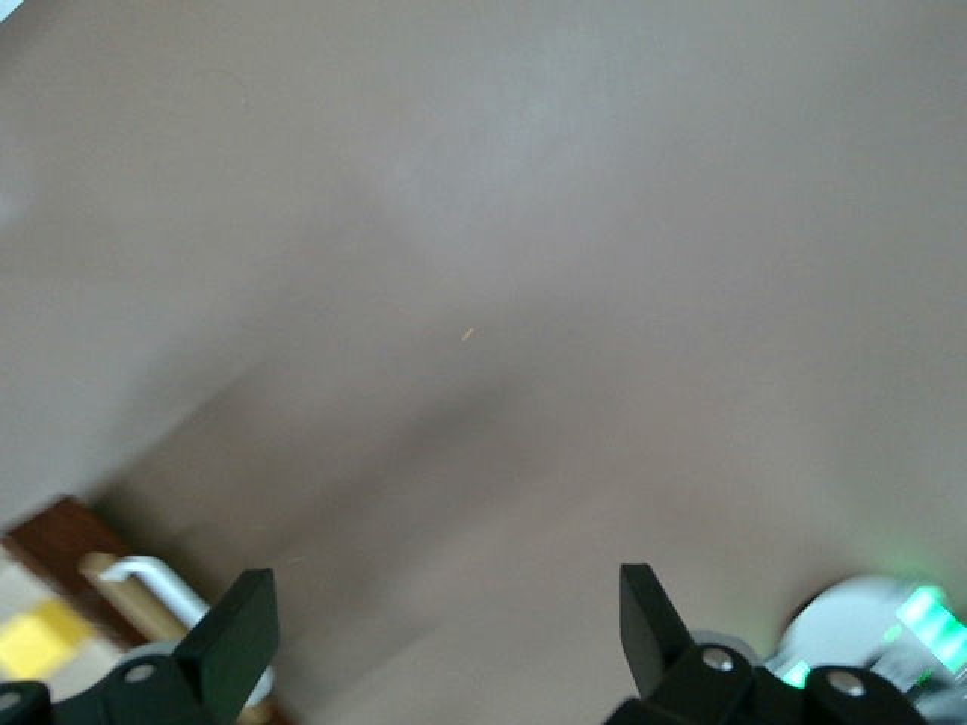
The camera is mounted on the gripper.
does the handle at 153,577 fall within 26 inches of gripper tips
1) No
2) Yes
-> 2
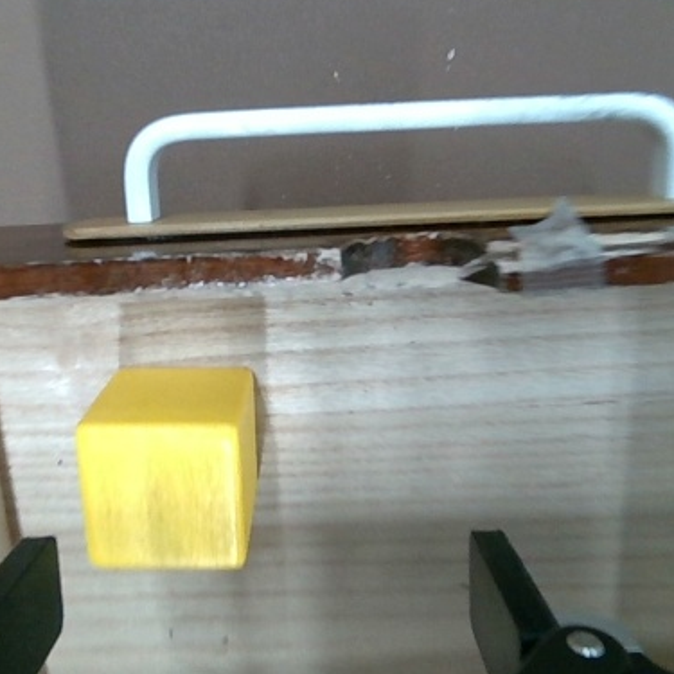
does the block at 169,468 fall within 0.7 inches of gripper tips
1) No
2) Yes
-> 1
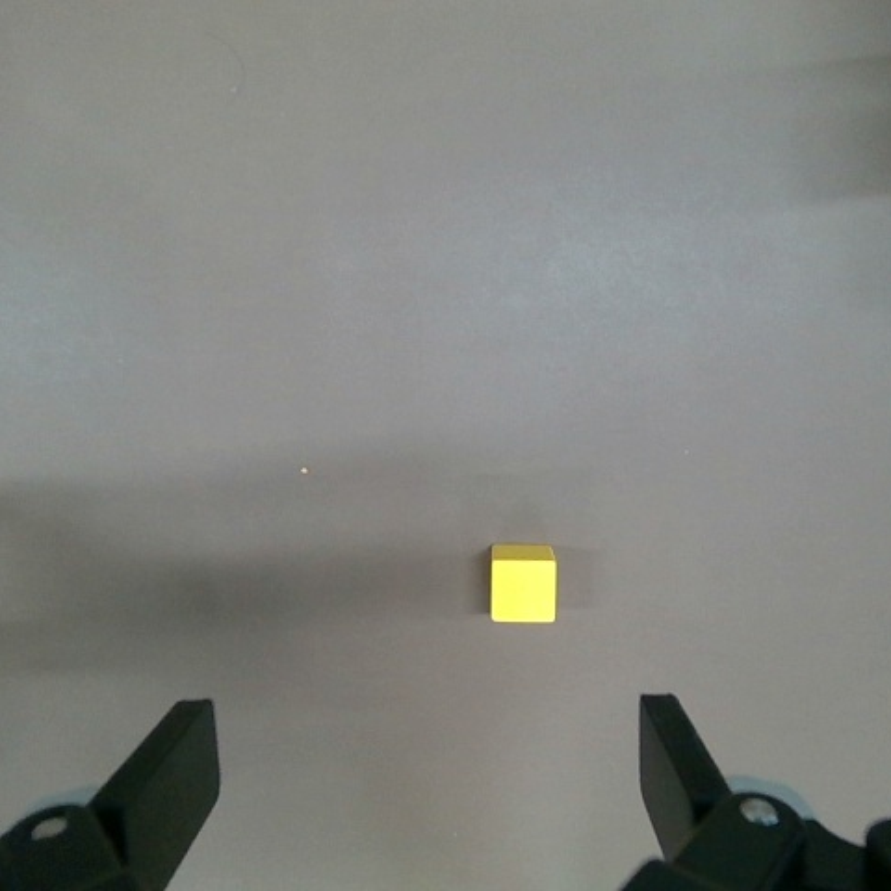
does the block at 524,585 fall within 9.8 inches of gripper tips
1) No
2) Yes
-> 1
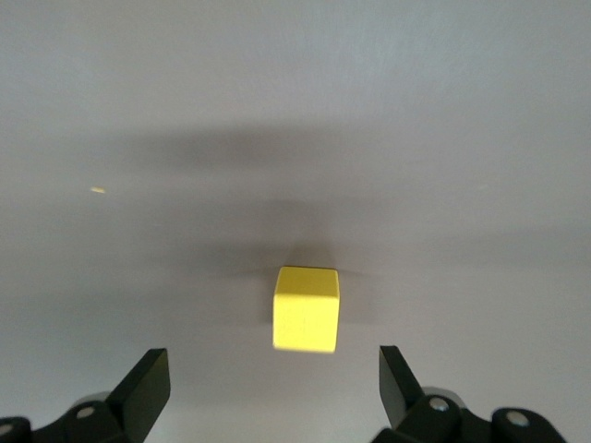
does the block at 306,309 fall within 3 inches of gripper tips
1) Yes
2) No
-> 2
